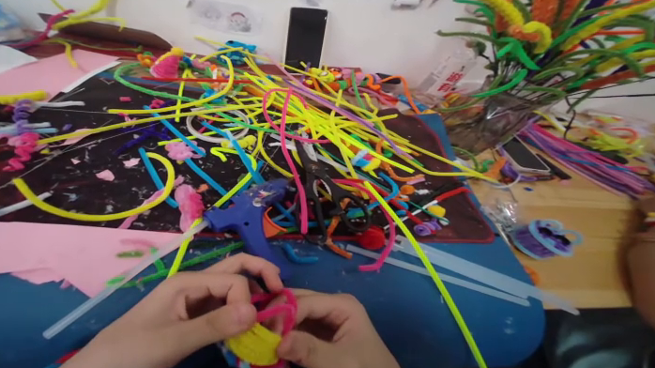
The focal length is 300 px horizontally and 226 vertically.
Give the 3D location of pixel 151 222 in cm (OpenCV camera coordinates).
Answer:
(-17.4, 5.1, 28.7)

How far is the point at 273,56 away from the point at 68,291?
0.53 metres

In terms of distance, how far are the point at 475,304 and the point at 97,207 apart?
405 millimetres

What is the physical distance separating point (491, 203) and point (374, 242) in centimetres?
29.2

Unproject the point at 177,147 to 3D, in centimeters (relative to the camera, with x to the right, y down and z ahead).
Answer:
(-18.6, -5.6, 34.0)

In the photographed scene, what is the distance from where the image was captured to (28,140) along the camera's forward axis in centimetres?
27.2

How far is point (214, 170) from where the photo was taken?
35.0cm

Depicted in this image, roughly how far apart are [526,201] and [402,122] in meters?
0.27

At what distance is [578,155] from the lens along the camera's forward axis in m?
0.70

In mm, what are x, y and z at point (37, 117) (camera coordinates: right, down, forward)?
(-363, -105, 308)

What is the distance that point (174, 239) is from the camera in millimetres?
278

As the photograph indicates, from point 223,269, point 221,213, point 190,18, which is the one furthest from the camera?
point 190,18

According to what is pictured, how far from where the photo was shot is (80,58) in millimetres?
377

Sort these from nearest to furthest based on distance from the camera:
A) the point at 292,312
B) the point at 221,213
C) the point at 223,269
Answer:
the point at 292,312 → the point at 223,269 → the point at 221,213

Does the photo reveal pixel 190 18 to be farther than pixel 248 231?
Yes

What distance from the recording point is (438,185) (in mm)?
461

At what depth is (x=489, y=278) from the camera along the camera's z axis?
0.39 metres

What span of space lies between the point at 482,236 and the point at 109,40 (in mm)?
736

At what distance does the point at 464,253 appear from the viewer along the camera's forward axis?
0.40 m

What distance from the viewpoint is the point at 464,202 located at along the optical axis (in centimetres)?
46.0

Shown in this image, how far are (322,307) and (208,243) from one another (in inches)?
5.22

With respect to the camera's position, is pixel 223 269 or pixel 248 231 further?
pixel 248 231

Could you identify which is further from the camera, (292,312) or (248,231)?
(248,231)
